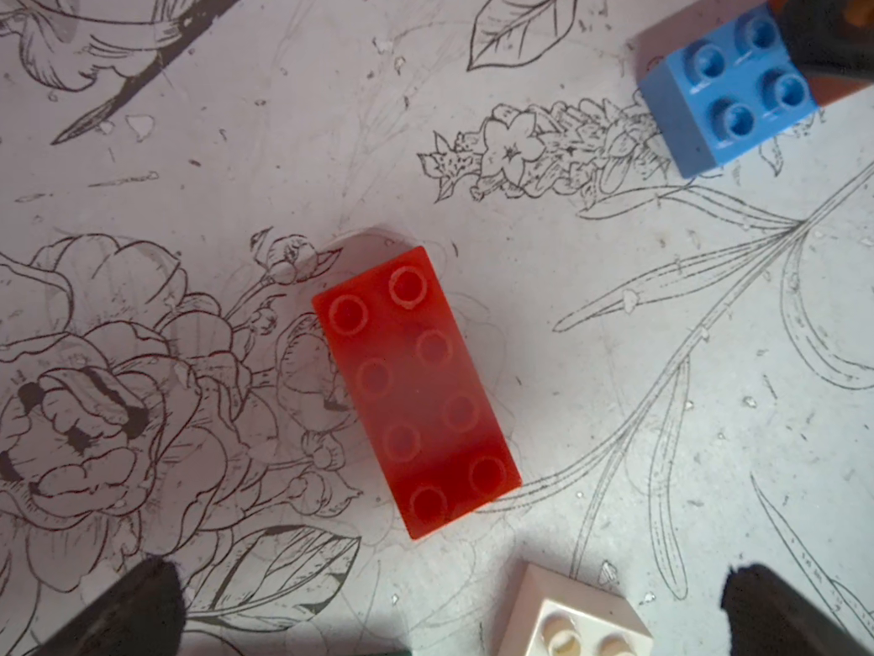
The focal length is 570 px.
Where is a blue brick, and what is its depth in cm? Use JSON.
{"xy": [728, 89], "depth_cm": 15.2}
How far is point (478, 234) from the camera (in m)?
0.167
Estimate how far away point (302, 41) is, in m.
0.164
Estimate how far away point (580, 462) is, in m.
0.167
